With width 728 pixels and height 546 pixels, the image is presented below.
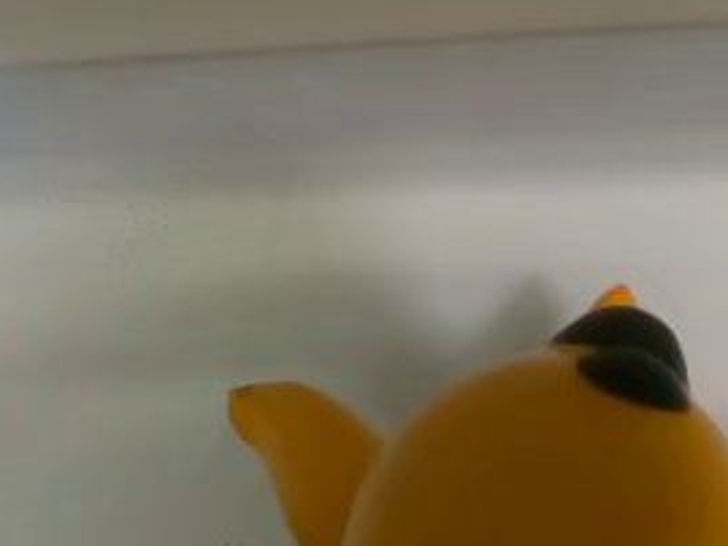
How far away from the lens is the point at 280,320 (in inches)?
10.30

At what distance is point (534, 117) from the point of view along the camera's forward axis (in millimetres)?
273

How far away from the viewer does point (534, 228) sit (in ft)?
0.829

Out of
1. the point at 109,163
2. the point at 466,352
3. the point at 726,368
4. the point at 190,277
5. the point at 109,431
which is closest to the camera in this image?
the point at 726,368

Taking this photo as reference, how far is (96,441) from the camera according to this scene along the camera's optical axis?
258mm

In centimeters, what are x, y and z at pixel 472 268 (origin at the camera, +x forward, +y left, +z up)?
(25.2, -3.2, 0.1)

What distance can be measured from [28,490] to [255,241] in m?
0.095

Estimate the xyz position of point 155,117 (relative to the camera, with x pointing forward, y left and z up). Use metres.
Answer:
(0.321, 0.070, 0.053)

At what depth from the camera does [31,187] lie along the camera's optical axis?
12.57 inches

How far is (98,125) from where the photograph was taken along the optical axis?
32.6 centimetres

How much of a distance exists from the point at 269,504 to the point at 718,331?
12.6 centimetres

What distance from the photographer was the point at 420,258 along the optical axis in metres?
0.259

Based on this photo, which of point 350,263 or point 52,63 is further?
point 52,63

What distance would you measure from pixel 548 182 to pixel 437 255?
0.040 m

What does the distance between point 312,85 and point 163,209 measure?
6.5 centimetres

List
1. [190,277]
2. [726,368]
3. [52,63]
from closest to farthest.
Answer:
[726,368] < [190,277] < [52,63]

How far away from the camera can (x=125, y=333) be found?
0.902 feet

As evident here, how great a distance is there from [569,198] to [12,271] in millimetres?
180

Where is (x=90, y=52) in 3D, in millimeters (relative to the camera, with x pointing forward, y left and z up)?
(341, 97, 79)

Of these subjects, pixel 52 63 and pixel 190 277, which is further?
pixel 52 63

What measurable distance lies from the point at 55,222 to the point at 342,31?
11.4 cm

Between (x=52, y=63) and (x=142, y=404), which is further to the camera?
(x=52, y=63)

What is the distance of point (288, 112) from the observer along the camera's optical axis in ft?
1.000
